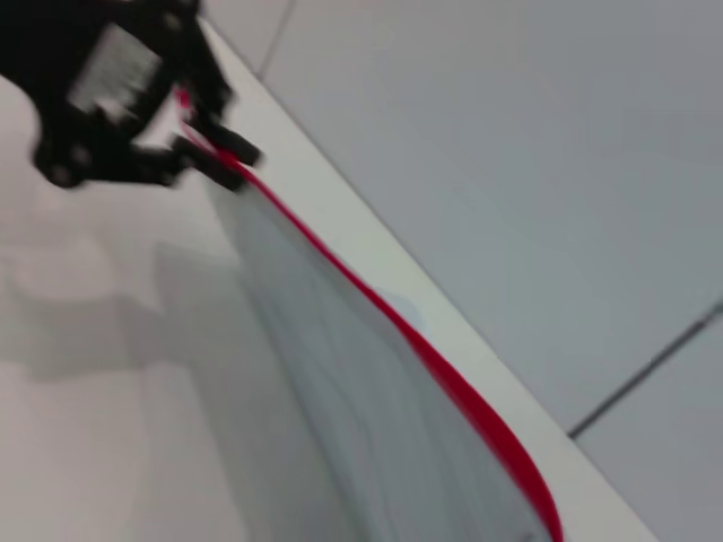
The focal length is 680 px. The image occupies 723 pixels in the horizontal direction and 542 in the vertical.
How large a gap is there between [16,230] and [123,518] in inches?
6.38

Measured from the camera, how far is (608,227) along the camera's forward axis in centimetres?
39.0

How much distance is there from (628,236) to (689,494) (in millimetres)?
148

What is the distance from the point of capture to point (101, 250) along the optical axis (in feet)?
1.199

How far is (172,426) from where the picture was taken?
1.020 ft

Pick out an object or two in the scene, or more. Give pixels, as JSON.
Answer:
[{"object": "zipper", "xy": [373, 299]}]

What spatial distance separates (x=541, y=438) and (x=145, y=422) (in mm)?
239

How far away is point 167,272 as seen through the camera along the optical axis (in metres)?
0.375

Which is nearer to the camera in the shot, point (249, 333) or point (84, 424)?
point (84, 424)

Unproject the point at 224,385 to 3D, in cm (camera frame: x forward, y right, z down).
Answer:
(34.0, -7.2, 5.6)

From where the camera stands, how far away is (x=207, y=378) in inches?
13.32

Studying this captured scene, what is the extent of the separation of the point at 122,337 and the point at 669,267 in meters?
0.286

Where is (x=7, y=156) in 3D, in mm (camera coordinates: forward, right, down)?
(382, -200, -64)

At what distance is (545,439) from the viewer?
423 mm

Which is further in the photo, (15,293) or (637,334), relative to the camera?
(637,334)

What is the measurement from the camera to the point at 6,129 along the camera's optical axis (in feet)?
1.301

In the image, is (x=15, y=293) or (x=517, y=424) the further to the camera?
(x=517, y=424)

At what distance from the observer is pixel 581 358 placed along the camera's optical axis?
41.8cm
